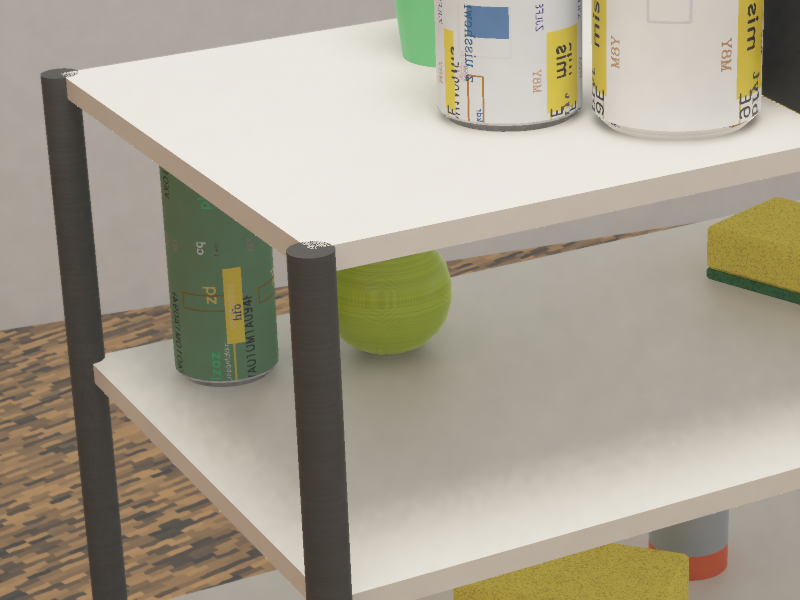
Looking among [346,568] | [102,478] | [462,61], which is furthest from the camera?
[102,478]

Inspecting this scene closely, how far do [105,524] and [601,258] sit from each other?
1.047 ft

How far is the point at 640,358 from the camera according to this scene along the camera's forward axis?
1110 millimetres

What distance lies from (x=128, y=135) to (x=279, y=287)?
155.59 inches

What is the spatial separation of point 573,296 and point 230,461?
0.853 feet

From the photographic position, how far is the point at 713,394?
3.496 ft

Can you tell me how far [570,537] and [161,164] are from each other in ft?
0.802

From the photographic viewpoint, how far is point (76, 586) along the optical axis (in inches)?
145.34

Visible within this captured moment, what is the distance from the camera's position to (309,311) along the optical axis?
2.732 feet

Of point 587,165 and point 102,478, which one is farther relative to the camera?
point 102,478

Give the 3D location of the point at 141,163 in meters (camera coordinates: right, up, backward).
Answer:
(-0.564, 0.298, -4.742)

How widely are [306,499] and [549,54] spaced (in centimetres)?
22.9

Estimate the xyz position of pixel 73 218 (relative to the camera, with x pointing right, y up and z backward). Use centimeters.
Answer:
(-16.5, 4.1, -109.7)

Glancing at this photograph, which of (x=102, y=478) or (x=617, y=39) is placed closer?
(x=617, y=39)

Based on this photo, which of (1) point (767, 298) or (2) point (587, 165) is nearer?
(2) point (587, 165)

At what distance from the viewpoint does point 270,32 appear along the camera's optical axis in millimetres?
4735

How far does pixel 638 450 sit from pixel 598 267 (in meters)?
0.237

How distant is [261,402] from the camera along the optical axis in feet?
3.528

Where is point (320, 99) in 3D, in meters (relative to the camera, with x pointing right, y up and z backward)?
(-0.037, 0.094, -1.020)

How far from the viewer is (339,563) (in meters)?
0.875

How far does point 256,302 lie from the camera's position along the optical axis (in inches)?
42.57

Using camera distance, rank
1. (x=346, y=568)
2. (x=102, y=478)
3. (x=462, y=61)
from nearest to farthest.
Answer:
(x=346, y=568), (x=462, y=61), (x=102, y=478)

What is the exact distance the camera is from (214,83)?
1.052m
